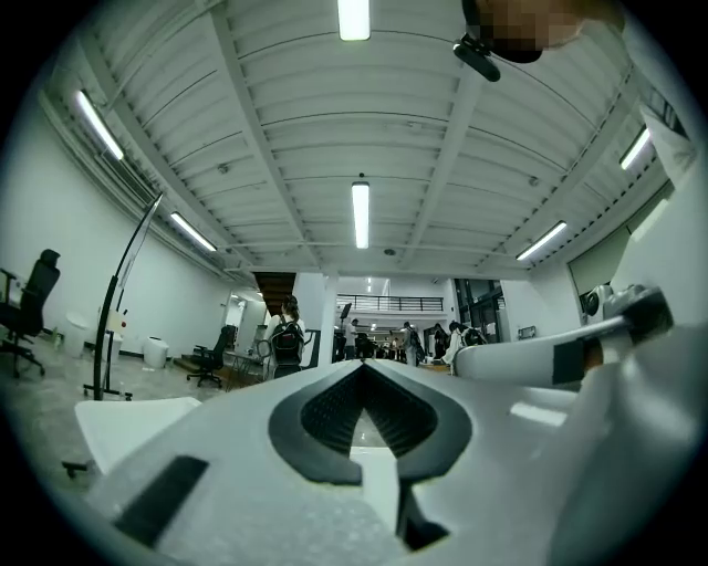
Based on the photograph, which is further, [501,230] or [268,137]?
[501,230]

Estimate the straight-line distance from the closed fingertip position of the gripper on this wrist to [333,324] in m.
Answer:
3.22

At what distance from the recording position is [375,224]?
2584mm

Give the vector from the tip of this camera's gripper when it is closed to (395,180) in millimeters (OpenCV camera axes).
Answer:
(442, -1264, 1711)

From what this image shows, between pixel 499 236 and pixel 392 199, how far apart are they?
2216 mm

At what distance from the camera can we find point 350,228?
2714mm

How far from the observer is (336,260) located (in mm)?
3718

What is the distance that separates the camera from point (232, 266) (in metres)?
3.94

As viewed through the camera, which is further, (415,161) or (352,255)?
(352,255)

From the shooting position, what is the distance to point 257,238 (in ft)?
9.92

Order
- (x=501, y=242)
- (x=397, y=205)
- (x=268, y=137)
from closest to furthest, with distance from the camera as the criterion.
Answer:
(x=268, y=137)
(x=397, y=205)
(x=501, y=242)

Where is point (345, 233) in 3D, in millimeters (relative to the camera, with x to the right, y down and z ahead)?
(-218, -821, 2852)

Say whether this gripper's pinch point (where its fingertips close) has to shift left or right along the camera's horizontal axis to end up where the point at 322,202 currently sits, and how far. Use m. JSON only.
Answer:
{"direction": "left", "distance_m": 0.513}

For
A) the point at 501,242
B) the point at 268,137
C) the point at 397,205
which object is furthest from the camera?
the point at 501,242

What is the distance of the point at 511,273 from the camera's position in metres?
3.52

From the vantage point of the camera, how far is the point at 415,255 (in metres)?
3.43

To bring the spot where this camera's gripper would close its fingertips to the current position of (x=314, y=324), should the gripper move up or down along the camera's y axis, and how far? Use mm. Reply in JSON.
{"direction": "down", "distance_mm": 1041}

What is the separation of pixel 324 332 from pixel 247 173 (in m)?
2.89

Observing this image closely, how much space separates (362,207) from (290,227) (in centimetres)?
151.3

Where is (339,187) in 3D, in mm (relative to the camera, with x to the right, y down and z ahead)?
(-244, -1193, 1962)

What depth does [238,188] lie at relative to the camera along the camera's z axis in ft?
6.24

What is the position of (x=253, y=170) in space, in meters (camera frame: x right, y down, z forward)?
(-1.311, -1.385, 1.677)

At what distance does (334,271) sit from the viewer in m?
3.65

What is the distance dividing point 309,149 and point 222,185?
144.5 cm

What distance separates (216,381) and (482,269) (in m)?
6.22

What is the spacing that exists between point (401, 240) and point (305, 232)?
5.545 feet
